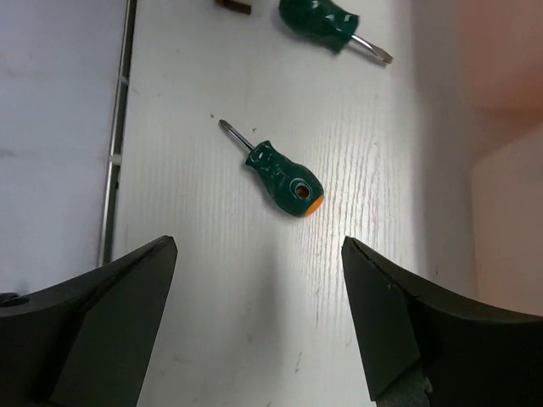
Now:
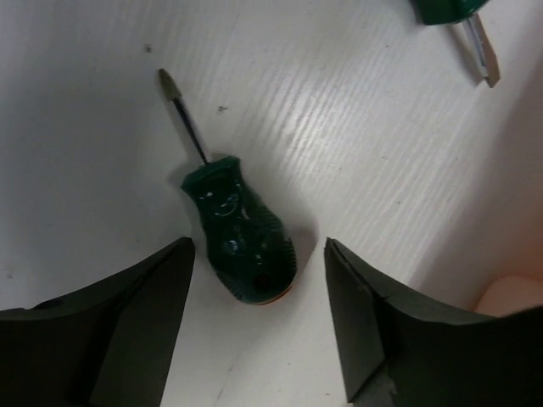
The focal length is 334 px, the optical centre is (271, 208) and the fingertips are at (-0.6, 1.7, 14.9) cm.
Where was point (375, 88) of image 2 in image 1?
[329, 91]
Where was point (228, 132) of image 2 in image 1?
[261, 138]
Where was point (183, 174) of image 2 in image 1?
[244, 160]
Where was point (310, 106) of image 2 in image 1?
[297, 113]
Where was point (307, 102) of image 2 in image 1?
[295, 112]
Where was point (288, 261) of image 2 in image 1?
[316, 184]
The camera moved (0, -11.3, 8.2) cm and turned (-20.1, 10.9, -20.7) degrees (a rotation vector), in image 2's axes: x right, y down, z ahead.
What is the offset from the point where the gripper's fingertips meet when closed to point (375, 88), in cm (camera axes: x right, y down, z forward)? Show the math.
Same point in image 1: (329, 91)
Lens distortion: small
With the camera's turn undone = (329, 91) rotated by (20.1, -10.9, 20.7) degrees = (338, -33)
Parallax in y = -33 - 88 = -121 px
Pixels from centre = -33 - 208 = -241 px
Depth = (focal length × move down - pixels from centre × move ahead) / parallax = (334 × (-11.3) - (-241) × 8.2) / (-121) = (-3774.2 - (-1976.2)) / (-121) = -1798 / (-121) = 14.9 cm
Right of the camera = (x - centre x) × depth / focal length = (375 - 271) × 14.9 / 334 = 4.6 cm
Down from the camera = (y - centre y) × depth / focal length = (88 - 208) × 14.9 / 334 = -5.4 cm
Offset = (right, down, depth) - fingertips = (4.6, -5.4, 14.9) - (-0.6, 1.7, 14.9) = (5.2, -7.1, 0.0) cm
Would the fingertips close on that exact spot? no
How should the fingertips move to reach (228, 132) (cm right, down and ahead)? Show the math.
Same point in image 1: (261, 138)
Lens distortion: small
With the camera's turn undone = (261, 138) rotated by (20.1, -10.9, 20.7) degrees = (244, -12)
Parallax in y = -12 - 132 = -144 px
Pixels from centre = -12 - 208 = -220 px
Depth = (focal length × move down - pixels from centre × move ahead) / parallax = (334 × (-11.3) - (-220) × 8.2) / (-144) = (-3774.2 - (-1804)) / (-144) = -1970.2 / (-144) = 13.7 cm
Right of the camera = (x - centre x) × depth / focal length = (228 - 271) × 13.7 / 334 = -1.8 cm
Down from the camera = (y - centre y) × depth / focal length = (132 - 208) × 13.7 / 334 = -3.1 cm
Offset = (right, down, depth) - fingertips = (-1.8, -3.1, 13.7) - (-0.6, 1.7, 14.9) = (-1.2, -4.8, -1.2) cm
Would the fingertips close on that exact spot? no
